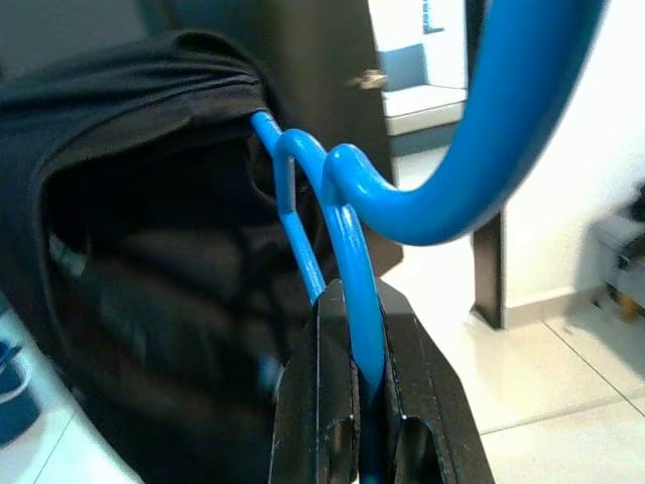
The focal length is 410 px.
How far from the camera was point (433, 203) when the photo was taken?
61mm

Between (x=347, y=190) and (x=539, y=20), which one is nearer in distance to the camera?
(x=539, y=20)

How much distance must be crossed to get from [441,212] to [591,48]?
0.095ft

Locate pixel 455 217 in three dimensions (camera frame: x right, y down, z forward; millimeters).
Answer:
(20, -3, 60)

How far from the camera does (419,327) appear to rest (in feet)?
0.25

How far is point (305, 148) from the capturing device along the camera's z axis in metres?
0.10

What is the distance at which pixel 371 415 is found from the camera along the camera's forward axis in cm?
7.2

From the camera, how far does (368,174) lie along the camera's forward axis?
7.3cm

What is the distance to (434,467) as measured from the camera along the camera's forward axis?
6.2 centimetres

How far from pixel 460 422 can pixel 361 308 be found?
0.03 meters

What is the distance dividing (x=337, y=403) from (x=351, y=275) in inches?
0.99

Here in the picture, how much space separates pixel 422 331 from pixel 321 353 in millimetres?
19

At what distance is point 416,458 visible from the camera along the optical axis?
0.06 meters

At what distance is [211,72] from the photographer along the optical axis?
0.15 metres

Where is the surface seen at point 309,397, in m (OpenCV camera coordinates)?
(-0.002, 0.027, 0.068)

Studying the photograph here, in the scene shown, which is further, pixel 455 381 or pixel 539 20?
pixel 455 381

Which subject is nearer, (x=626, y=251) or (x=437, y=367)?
(x=437, y=367)
